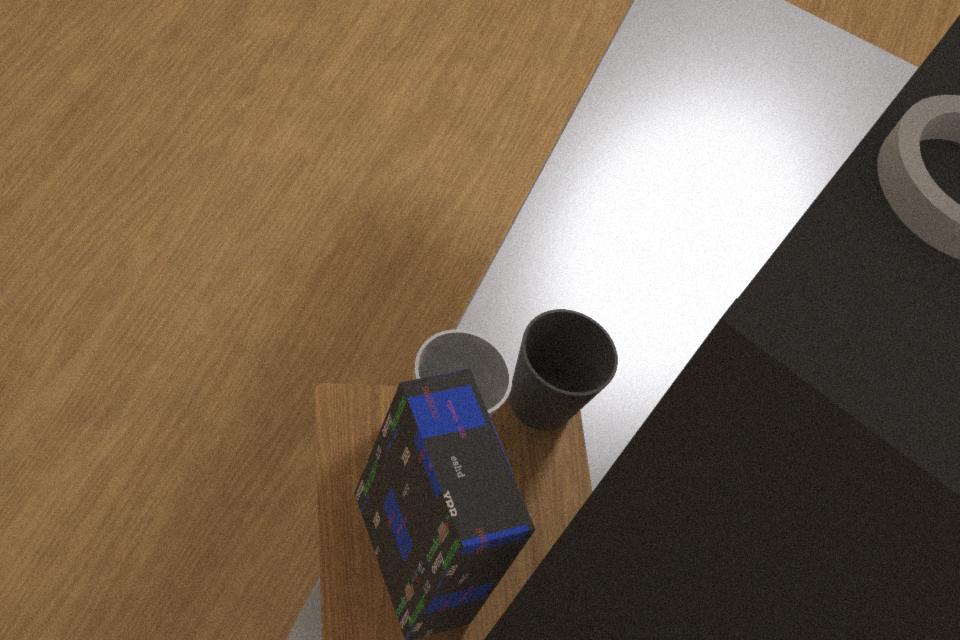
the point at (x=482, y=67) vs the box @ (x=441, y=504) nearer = box @ (x=441, y=504)
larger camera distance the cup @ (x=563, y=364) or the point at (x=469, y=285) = point at (x=469, y=285)
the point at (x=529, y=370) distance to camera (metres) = 1.3
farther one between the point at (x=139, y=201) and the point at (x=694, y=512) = point at (x=139, y=201)
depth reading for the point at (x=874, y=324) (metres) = 0.7
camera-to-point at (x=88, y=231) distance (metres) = 2.2
